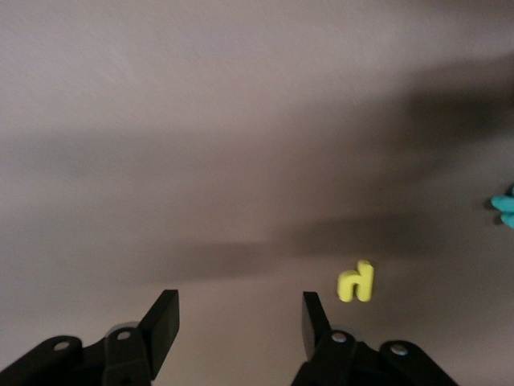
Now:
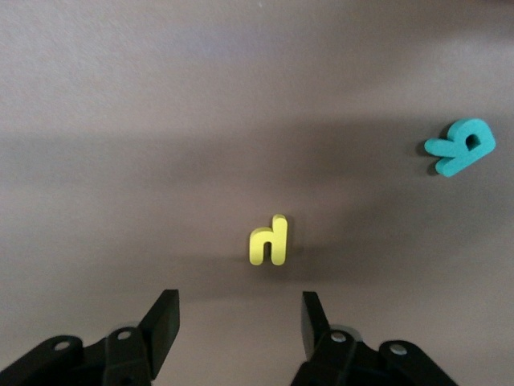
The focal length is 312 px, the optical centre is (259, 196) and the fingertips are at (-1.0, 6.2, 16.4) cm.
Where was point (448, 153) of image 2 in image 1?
[512, 209]
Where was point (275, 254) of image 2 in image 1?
[362, 294]
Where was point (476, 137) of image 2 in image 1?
out of view
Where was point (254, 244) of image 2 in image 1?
[343, 284]
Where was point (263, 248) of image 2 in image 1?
[351, 288]
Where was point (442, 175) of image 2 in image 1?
[507, 226]
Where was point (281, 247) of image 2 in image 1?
[367, 288]
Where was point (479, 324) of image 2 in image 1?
out of view
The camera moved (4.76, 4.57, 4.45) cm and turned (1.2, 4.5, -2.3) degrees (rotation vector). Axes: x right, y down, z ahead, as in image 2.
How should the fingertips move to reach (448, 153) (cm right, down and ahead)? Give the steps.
Same point in image 1: (512, 209)
Lens distortion: small
Without the rotation = (512, 209) rotated by (-1.2, -4.5, 2.3) degrees = (473, 224)
Shift in y = 224 − 153 = 71 px
Pixels from centre = 224 − 196 = 28 px
Depth = (focal length × move down − pixels from centre × move ahead) ÷ shift = (312 × 4.57 − 28 × 4.45) ÷ 71 = (1425.84 − 124.6) ÷ 71 = 1301.24 ÷ 71 = 18.3 cm
Right of the camera = (x − centre x) × depth ÷ focal length = (448 − 259) × 18.3 ÷ 312 = 11.1 cm
Down from the camera = (y − centre y) × depth ÷ focal length = (153 − 196) × 18.3 ÷ 312 = -2.5 cm
Offset = (right, down, depth) − fingertips = (11.1, -2.5, 18.3) − (-1.0, 6.2, 16.4) = (12.1, -8.7, 1.9) cm
Would closing now pinch that exact spot? no
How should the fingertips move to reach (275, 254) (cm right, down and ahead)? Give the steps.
Same point in image 1: (362, 294)
Lens distortion: small
Without the rotation = (362, 294) rotated by (-1.2, -4.5, 2.3) degrees = (332, 303)
Shift in x = 332 − 275 = 57 px
Pixels from centre = 332 − 259 = 73 px
Depth = (focal length × move right − pixels from centre × move ahead) ÷ shift = (312 × 4.76 − 73 × 4.45) ÷ 57 = (1485.12 − 324.85) ÷ 57 = 1160.27 ÷ 57 = 20.4 cm
Right of the camera = (x − centre x) × depth ÷ focal length = (275 − 259) × 20.4 ÷ 312 = 1.0 cm
Down from the camera = (y − centre y) × depth ÷ focal length = (254 − 196) × 20.4 ÷ 312 = 3.8 cm
Offset = (right, down, depth) − fingertips = (1.0, 3.8, 20.4) − (-1.0, 6.2, 16.4) = (2.0, -2.4, 4.0) cm
Would closing now pinch that exact spot? no
